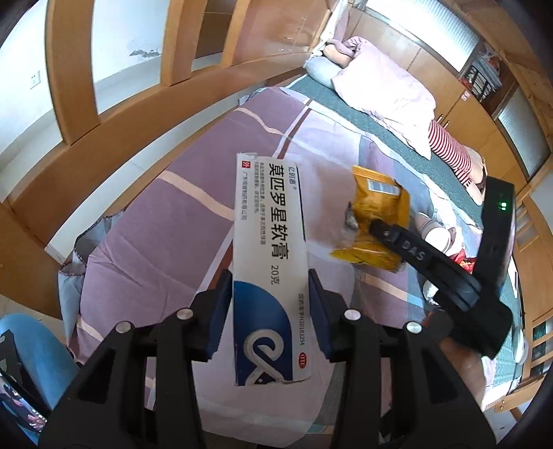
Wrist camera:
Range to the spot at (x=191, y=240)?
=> 20.8 cm
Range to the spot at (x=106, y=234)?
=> 17.9 cm
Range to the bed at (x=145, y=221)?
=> 19.1 cm
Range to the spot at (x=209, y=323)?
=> 7.5 cm
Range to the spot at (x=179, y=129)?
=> 27.2 cm
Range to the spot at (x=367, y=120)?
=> 60.5 cm
